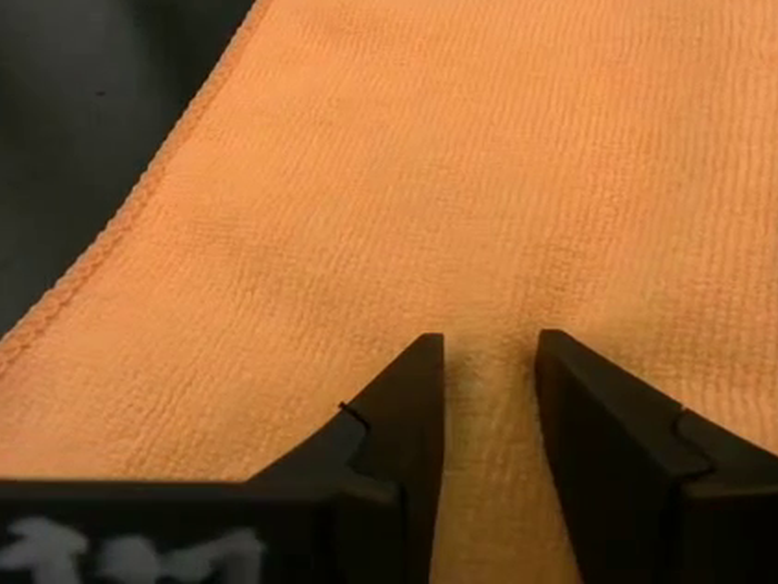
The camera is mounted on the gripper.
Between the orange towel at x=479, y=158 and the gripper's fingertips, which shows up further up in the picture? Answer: The orange towel at x=479, y=158
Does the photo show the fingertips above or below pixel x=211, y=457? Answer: Above
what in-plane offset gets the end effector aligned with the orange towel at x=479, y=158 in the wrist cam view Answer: Left 0.000m, then up 0.031m
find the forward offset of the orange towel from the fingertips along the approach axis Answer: 0.029m
